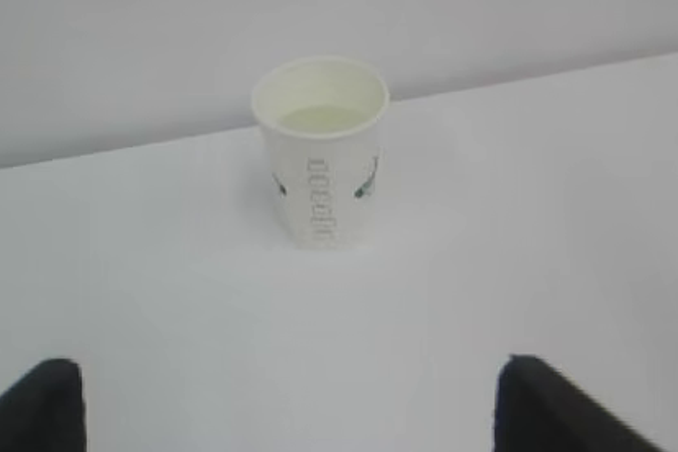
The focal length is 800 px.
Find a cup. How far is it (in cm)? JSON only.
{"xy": [321, 156], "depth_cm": 48.2}
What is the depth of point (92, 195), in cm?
63.6
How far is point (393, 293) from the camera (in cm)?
53.0
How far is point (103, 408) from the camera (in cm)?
48.6
